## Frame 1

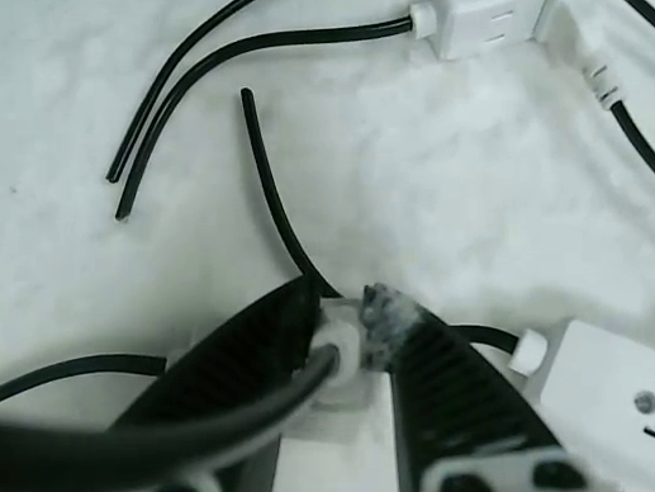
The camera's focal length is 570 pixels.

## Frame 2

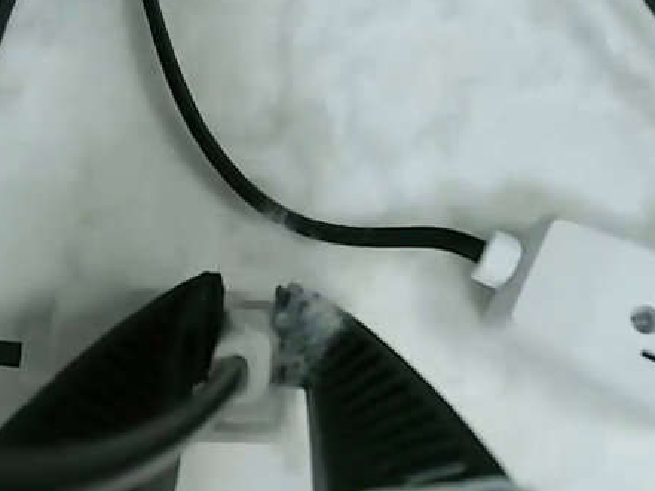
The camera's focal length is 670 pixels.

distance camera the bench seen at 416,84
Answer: around 15.9 cm
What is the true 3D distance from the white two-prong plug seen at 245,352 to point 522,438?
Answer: around 6.6 cm
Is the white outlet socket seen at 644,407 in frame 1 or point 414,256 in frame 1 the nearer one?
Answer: the white outlet socket seen at 644,407 in frame 1
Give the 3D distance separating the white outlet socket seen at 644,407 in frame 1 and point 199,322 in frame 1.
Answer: around 12.0 cm
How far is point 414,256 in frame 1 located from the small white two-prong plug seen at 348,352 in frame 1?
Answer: around 5.7 cm
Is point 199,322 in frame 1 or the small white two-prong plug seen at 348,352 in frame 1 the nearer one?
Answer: the small white two-prong plug seen at 348,352 in frame 1
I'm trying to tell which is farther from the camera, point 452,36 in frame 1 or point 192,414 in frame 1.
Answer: point 452,36 in frame 1
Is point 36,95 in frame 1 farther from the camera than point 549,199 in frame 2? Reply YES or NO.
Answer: YES
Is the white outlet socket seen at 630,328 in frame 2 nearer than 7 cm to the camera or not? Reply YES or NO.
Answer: NO
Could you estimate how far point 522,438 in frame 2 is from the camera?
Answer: around 14.6 cm
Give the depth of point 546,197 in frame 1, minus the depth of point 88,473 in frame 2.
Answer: 9.0 cm
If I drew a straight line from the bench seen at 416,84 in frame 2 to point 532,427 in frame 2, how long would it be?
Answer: around 8.1 cm
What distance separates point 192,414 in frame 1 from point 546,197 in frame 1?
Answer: around 12.6 cm
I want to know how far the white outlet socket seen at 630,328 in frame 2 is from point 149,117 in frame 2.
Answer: around 11.2 cm
